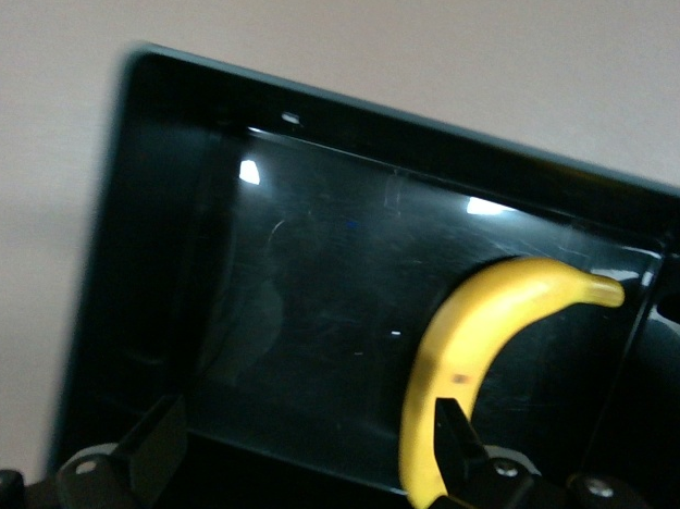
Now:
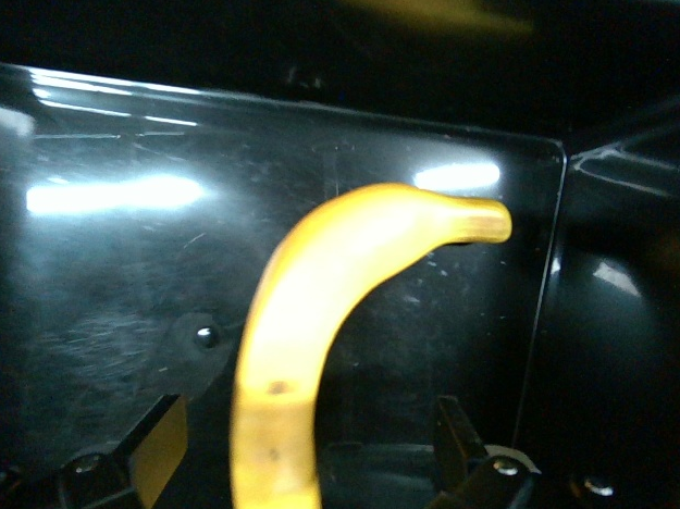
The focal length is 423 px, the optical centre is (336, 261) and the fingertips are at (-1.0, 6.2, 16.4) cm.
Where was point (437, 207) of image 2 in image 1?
[577, 280]
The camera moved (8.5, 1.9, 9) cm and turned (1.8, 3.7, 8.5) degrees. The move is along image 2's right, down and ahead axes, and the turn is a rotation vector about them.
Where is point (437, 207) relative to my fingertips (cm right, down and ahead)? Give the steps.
In image 1: (577, 280)
Lens distortion: small
With the camera's turn undone = (577, 280) rotated by (-1.8, -3.7, -8.5) degrees = (543, 260)
Parallax in x = 543 - 437 = 106 px
Pixels from centre = 543 - 336 = 207 px
Depth = (focal length · move right - pixels from centre · move ahead) / parallax = (423 · 8.5 - 207 · 9) / 106 = (3595.5 - 1863) / 106 = 1732.5 / 106 = 16.3 cm
Right of the camera = (x - centre x) · depth / focal length = (437 - 336) · 16.3 / 423 = 3.9 cm
Down from the camera = (y - centre y) · depth / focal length = (207 - 261) · 16.3 / 423 = -2.1 cm
Offset = (right, down, depth) - fingertips = (3.9, -2.1, 16.3) - (-1.0, 6.2, 16.4) = (4.9, -8.3, -0.1) cm
Would the fingertips close on that exact spot? no
